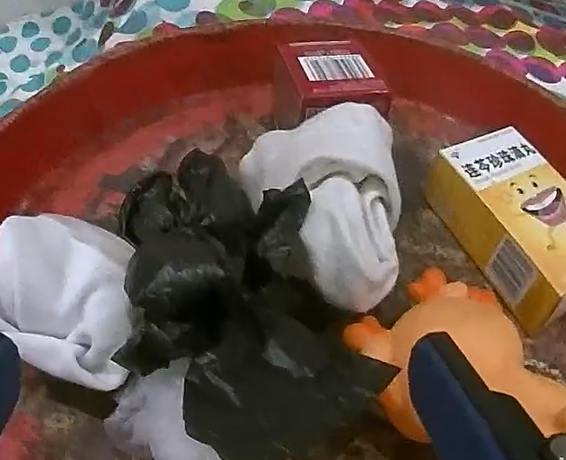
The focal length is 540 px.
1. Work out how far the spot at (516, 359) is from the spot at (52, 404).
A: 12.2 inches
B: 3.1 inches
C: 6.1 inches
C: 6.1 inches
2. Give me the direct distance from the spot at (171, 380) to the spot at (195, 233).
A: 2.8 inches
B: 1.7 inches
B: 1.7 inches
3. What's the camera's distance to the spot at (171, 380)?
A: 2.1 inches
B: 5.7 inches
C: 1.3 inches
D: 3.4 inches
B: 5.7 inches
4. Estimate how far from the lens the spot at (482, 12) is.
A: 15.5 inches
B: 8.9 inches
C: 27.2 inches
A: 15.5 inches
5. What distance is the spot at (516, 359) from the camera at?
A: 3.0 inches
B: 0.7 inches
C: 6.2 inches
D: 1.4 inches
C: 6.2 inches
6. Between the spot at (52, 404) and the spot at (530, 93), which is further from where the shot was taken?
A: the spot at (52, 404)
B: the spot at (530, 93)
B: the spot at (530, 93)
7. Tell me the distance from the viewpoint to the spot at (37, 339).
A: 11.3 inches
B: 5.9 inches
B: 5.9 inches
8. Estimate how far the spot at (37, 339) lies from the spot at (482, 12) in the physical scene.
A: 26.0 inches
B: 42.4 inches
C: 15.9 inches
C: 15.9 inches
